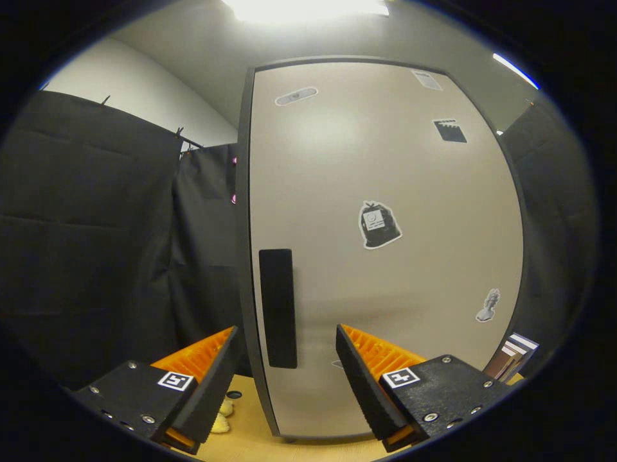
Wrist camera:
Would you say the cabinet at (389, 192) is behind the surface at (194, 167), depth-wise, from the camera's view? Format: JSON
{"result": false}
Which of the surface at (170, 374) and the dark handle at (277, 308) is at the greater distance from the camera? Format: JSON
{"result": "dark handle at (277, 308)"}
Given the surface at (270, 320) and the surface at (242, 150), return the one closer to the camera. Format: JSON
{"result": "surface at (270, 320)"}
